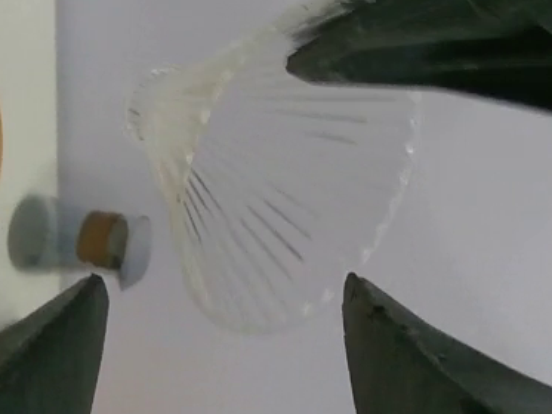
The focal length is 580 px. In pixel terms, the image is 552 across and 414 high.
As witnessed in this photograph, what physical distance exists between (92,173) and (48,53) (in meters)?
0.144

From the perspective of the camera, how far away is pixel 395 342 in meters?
0.101

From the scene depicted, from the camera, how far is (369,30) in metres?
0.142

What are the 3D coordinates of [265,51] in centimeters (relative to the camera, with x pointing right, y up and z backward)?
(-0.3, 4.6, -17.2)

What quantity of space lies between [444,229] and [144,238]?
0.319 meters

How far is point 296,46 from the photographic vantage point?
0.171m

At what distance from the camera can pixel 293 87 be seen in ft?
0.606

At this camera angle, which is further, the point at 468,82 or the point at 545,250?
the point at 545,250

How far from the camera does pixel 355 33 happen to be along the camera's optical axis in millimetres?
146

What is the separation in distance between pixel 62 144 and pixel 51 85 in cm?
7.3

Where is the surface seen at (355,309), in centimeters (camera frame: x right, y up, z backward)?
(1.8, -2.3, -13.1)

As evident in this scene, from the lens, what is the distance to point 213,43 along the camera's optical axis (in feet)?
2.028

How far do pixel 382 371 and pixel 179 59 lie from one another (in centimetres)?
56.8

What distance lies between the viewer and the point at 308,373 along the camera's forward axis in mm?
702

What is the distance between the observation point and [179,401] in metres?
0.740

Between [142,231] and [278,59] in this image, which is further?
[142,231]

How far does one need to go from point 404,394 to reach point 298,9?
0.358ft

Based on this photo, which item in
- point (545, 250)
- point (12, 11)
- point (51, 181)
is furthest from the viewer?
point (51, 181)

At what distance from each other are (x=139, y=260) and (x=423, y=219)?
304mm

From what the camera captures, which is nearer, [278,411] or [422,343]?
[422,343]

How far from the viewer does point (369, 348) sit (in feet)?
0.385

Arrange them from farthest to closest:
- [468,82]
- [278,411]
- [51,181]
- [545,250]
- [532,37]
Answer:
[278,411] → [51,181] → [545,250] → [468,82] → [532,37]

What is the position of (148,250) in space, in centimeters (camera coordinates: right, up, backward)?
(-14.2, -4.8, -63.6)
